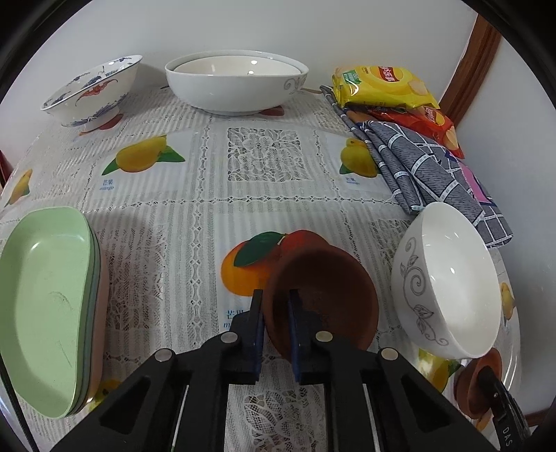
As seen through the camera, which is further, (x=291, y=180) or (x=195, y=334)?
(x=291, y=180)

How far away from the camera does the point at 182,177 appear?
6.78 inches

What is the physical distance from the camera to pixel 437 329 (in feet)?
0.281

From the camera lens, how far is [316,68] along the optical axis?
0.309 m

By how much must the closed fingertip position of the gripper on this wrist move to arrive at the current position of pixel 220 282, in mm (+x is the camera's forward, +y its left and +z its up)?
(5, 35, 8)

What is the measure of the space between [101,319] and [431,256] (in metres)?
0.248

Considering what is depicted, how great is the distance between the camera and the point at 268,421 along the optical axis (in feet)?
0.312

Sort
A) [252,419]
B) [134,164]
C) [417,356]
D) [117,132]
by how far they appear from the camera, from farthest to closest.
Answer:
[117,132]
[134,164]
[417,356]
[252,419]

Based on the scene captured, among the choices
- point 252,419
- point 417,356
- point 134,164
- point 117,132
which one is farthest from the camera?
point 117,132

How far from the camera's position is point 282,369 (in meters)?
0.115

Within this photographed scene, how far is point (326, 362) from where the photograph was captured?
0.222 feet

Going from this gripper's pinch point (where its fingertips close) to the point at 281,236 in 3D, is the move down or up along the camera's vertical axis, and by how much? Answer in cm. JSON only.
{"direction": "up", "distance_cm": 3.9}

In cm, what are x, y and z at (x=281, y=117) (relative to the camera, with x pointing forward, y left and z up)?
(25.5, -1.0, 16.9)

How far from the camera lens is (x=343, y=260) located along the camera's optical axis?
0.121m

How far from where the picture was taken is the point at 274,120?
0.248 m

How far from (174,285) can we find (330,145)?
220 mm

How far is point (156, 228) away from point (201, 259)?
0.046 m

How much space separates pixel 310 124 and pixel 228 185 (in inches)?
6.40

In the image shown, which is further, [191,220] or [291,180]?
[291,180]

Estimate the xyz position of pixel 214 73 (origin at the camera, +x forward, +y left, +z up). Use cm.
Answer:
(26.0, 9.8, 27.6)

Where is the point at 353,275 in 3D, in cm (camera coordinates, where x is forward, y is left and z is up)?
(12.3, -4.8, -2.0)

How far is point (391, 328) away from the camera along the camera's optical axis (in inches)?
5.43

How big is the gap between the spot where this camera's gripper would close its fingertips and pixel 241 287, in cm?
2.2

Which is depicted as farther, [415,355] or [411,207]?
[411,207]

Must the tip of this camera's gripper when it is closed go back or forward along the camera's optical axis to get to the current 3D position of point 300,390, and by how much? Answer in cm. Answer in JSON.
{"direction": "back", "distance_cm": 2.2}

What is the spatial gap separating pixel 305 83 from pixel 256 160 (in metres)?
0.281

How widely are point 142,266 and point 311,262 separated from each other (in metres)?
0.114
